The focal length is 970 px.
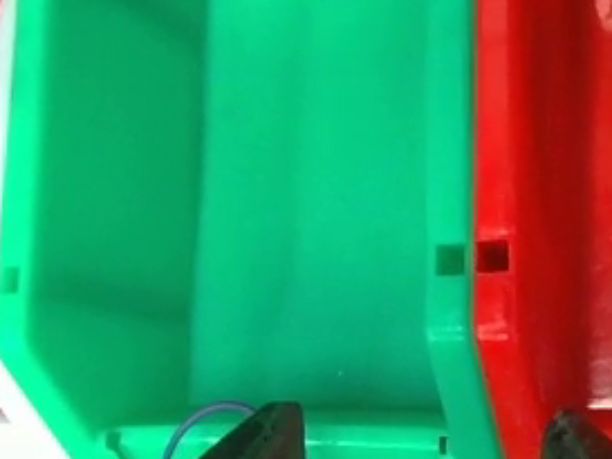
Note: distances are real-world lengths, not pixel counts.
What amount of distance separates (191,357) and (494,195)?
14.2 centimetres

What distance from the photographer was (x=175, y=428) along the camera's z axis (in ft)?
0.856

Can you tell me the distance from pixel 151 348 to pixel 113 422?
2.7cm

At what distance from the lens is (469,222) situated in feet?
0.665

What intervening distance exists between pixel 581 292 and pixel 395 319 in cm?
5.5

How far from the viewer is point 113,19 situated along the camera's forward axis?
287 mm

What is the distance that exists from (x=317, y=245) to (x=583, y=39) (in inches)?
3.94

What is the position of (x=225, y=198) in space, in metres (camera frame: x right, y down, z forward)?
(-0.024, -0.009, 0.318)

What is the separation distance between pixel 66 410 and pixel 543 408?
0.123m

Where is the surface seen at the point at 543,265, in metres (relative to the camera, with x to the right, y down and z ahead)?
(0.057, 0.009, 0.228)

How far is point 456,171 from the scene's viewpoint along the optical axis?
0.680 feet

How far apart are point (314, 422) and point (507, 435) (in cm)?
5.7

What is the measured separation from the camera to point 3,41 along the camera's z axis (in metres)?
0.268

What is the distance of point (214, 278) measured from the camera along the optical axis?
31.3cm

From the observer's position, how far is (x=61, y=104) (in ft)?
0.865

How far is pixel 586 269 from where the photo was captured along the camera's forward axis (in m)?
0.264

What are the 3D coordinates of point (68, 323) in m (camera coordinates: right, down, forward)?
(-0.060, 0.025, 0.259)

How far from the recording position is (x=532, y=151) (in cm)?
21.6
